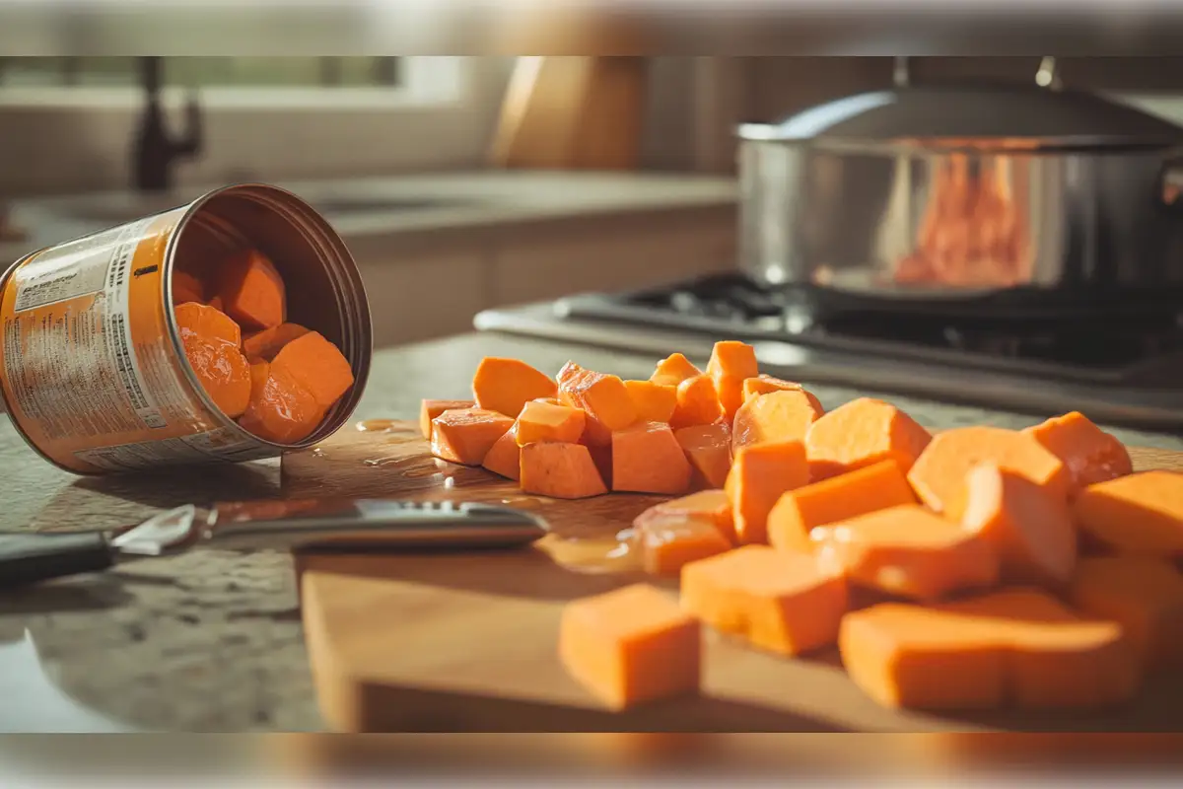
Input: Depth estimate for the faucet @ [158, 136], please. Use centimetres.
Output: 283.9 centimetres
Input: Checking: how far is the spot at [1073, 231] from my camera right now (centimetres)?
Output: 162.2 centimetres
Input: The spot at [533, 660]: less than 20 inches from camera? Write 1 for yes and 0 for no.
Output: 0
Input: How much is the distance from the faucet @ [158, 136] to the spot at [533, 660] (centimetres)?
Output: 184.3 centimetres
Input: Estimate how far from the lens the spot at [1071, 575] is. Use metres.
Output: 1.211 metres
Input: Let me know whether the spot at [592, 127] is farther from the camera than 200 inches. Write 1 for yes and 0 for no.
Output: 0
